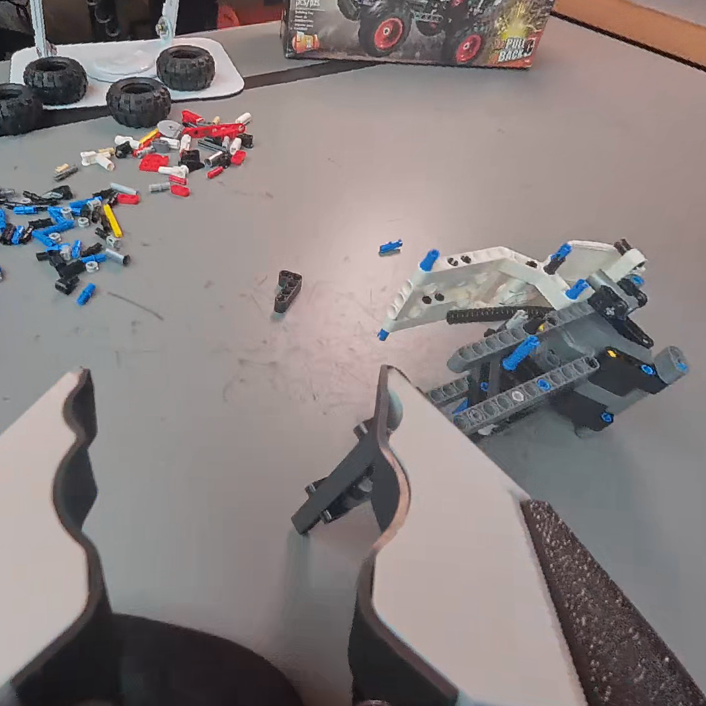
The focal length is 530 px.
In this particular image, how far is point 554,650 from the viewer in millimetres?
69

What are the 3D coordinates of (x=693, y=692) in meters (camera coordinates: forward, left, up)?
(0.067, -0.039, -0.041)

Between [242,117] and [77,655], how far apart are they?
511 mm

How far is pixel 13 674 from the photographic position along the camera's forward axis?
0.168 feet

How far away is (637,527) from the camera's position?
0.851 feet

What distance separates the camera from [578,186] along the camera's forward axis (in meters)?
0.494

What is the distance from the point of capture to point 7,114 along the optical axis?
42.5 centimetres

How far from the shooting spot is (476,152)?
51.9 cm

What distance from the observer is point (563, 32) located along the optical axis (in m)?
0.787

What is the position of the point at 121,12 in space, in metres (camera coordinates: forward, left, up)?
(2.320, 1.017, 1.409)

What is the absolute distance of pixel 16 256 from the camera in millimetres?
326

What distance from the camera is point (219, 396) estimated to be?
10.64 inches

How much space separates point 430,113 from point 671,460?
1.310 feet

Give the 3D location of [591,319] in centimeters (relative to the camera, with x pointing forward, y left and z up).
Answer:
(27.6, -10.2, 1.0)
